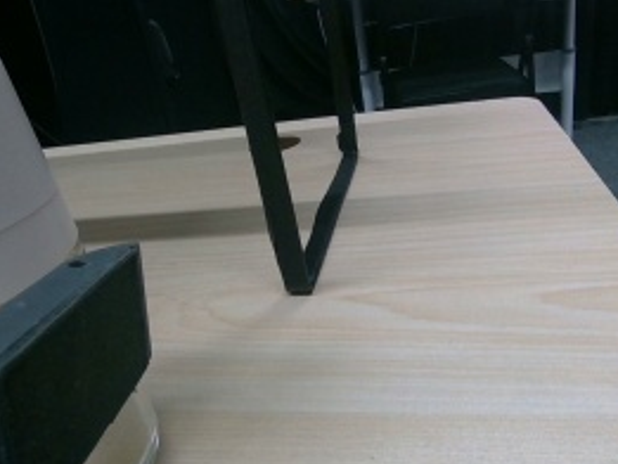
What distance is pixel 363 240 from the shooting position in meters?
0.401

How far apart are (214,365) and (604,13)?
7.618 feet

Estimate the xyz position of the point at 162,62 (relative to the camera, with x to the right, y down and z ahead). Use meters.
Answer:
(-0.475, -0.553, 1.711)

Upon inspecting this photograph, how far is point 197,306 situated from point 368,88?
176.1 centimetres

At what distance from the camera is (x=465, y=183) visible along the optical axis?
464mm

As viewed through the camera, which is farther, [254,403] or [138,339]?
[254,403]

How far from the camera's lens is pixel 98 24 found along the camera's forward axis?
64.56 inches

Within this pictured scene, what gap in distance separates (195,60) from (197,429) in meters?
1.898

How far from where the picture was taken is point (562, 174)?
447 mm

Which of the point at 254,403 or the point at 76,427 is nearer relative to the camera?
the point at 76,427

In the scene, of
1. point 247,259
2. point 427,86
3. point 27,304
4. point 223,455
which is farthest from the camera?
point 427,86

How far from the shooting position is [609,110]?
7.109ft

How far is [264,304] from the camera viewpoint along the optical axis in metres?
0.344

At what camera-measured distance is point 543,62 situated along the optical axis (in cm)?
181.2

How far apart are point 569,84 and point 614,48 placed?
0.498 metres

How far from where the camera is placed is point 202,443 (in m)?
0.247

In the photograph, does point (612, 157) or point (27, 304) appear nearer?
point (27, 304)

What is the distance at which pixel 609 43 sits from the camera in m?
2.043

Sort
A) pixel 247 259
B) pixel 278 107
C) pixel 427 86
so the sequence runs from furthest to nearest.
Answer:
pixel 278 107 > pixel 427 86 > pixel 247 259

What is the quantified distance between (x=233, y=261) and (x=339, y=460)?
0.693 ft

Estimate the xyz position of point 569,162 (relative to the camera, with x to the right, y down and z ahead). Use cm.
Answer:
(24.7, -6.6, 47.0)

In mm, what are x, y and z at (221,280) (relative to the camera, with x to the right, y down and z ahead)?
(-63, 35, 382)

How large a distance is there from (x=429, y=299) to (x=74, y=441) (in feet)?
0.866
